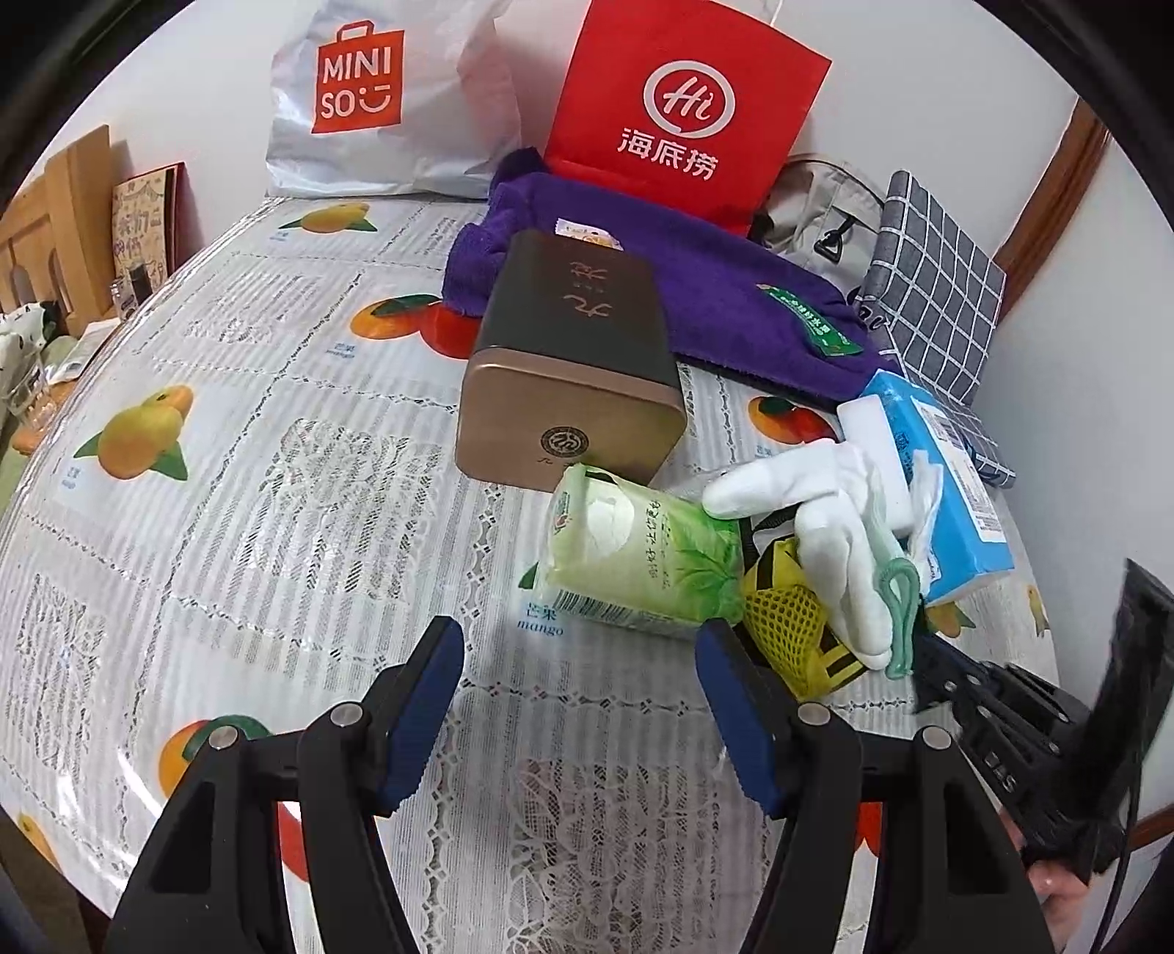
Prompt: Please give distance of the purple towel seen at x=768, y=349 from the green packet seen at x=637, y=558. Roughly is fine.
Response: 19 cm

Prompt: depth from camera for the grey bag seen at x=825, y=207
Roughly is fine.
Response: 36 cm

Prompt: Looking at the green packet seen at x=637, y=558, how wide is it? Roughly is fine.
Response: 5 cm

